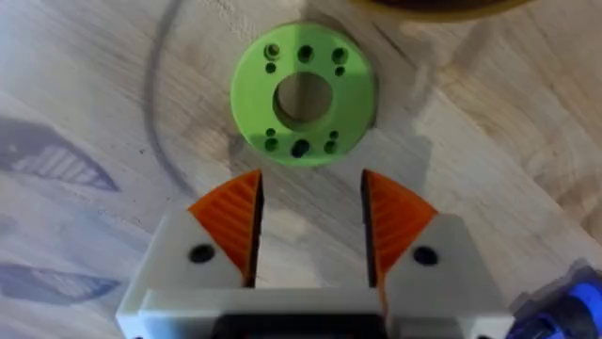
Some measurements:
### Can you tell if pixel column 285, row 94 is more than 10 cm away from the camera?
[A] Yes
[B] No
[A] Yes

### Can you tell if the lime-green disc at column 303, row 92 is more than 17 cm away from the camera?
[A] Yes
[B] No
[A] Yes

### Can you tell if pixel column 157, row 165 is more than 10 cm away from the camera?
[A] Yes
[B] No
[A] Yes

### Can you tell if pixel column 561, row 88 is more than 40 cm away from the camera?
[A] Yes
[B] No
[B] No

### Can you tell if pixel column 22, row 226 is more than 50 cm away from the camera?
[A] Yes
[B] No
[B] No

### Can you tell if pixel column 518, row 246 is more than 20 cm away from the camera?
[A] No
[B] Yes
[B] Yes

